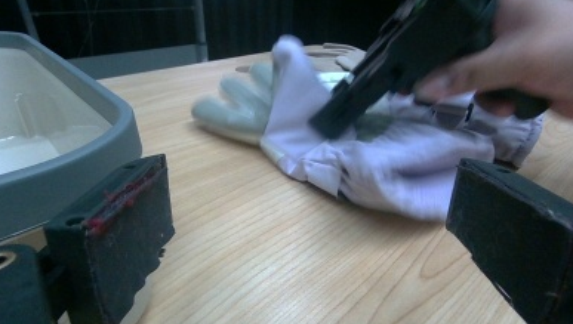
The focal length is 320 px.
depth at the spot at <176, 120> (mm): 332
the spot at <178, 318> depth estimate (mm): 141
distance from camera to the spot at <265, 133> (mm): 264
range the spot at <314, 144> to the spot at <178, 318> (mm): 152
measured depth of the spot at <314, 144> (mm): 248
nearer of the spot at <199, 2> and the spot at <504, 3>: spot at <504, 3>
